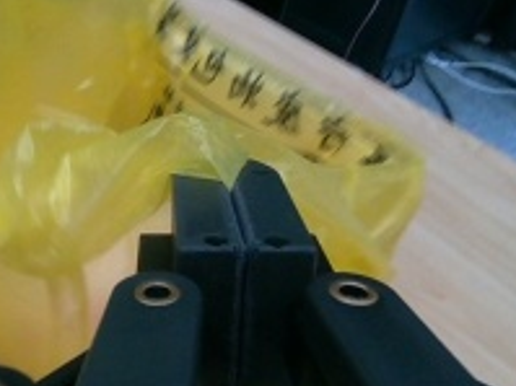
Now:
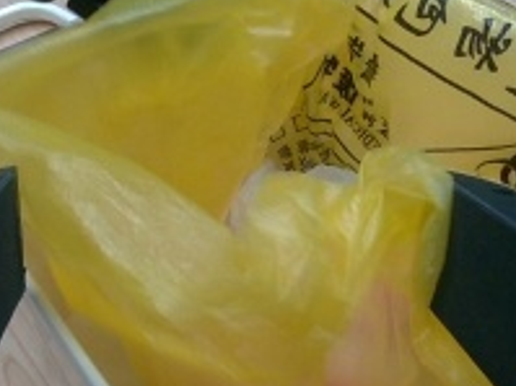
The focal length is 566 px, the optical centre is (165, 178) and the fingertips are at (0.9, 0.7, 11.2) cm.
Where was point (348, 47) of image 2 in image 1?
[163, 93]
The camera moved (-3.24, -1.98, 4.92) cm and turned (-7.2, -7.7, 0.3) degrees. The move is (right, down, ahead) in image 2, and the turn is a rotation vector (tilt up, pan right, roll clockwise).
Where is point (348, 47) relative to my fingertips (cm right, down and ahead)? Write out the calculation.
In image 1: (163, 93)
Lens distortion: small
Corrected for the turn = (163, 93) rotated by (7.2, 7.7, -0.3) degrees = (240, 17)
Disparity in x = 240 − 348 = -108 px
Pixels from centre = 240 − 165 = 75 px
Depth = (focal length × move right − pixels from centre × move ahead) ÷ disparity = (566 × (-3.24) − 75 × 4.92) ÷ (-108) = (-1833.84 − 369) ÷ (-108) = -2202.84 ÷ (-108) = 20.4 cm
Right of the camera = (x − centre x) × depth ÷ focal length = (348 − 165) × 20.4 ÷ 566 = 6.6 cm
Down from the camera = (y − centre y) × depth ÷ focal length = (47 − 178) × 20.4 ÷ 566 = -4.7 cm
From the fingertips = (right, down, depth) − fingertips = (6.6, -4.7, 20.4) − (0.9, 0.7, 11.2) = (5.7, -5.4, 9.2) cm
Is that point where the fingertips would close? no
